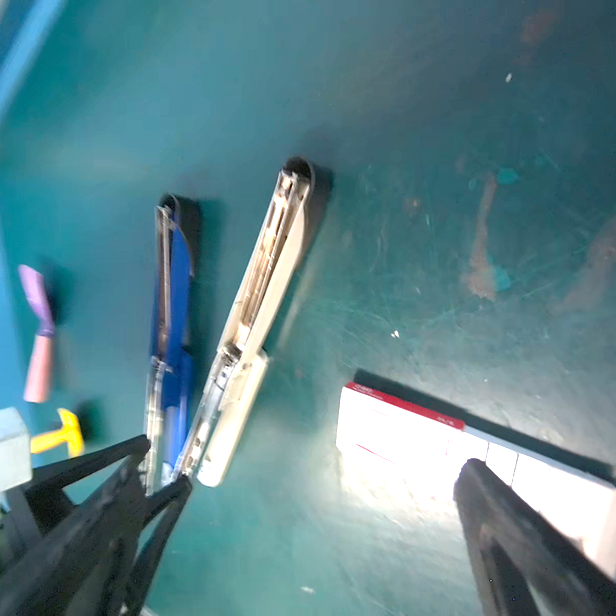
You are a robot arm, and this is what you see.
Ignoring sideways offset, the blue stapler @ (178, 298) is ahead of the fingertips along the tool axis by 20.3 centimetres.
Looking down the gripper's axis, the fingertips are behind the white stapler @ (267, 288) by 14.9 centimetres.
